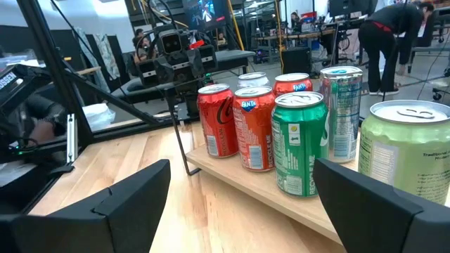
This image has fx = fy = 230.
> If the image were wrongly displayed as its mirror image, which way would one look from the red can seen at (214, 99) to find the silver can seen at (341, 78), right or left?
left
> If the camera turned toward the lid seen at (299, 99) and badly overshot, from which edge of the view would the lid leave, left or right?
left
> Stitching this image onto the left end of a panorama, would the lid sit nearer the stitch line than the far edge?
yes
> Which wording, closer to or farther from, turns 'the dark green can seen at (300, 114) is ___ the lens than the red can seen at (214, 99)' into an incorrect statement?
farther from
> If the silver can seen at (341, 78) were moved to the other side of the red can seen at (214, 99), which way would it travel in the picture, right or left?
left
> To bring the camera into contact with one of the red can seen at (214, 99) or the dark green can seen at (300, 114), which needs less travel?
the dark green can
